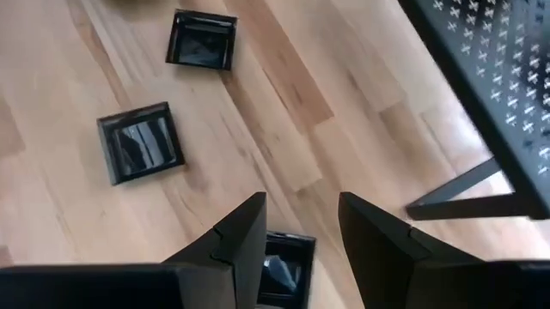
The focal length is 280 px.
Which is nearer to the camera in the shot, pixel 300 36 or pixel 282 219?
pixel 282 219

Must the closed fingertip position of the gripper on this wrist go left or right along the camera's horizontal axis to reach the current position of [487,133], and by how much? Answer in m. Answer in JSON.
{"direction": "right", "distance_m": 0.108}

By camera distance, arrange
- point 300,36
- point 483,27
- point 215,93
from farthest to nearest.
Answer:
point 300,36, point 215,93, point 483,27

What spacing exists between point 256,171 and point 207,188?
1.89 inches

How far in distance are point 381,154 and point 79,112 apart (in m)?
0.30

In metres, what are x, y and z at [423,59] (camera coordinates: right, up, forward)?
(0.166, 0.111, 0.321)

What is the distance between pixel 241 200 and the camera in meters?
0.26

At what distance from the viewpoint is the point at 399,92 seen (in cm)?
30.7

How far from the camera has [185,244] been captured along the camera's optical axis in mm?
243

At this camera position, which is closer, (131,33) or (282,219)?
(282,219)

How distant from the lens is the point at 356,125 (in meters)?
0.29

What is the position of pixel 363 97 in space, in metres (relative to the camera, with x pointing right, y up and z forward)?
(0.090, 0.062, 0.300)

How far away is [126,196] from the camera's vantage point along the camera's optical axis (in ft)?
0.80

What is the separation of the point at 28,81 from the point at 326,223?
308mm

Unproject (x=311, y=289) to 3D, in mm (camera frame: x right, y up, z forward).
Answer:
(28, -121, 249)

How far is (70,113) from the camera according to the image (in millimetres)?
254

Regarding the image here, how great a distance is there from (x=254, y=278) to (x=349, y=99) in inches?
9.79

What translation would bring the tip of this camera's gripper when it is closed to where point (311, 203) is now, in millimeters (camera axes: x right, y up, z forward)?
(19, -28, 157)

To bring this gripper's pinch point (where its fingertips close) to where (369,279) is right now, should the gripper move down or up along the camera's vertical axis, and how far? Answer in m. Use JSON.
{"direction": "down", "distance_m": 0.017}

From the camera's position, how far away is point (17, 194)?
0.764 ft

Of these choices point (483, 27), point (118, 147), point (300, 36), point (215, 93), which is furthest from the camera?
point (300, 36)

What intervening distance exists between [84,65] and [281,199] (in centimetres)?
23.0

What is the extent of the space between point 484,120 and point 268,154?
0.17m

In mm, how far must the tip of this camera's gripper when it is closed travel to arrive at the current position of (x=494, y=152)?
124

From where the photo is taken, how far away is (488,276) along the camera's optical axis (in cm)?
3.9

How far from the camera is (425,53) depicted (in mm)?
324

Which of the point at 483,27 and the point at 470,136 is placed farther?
the point at 470,136
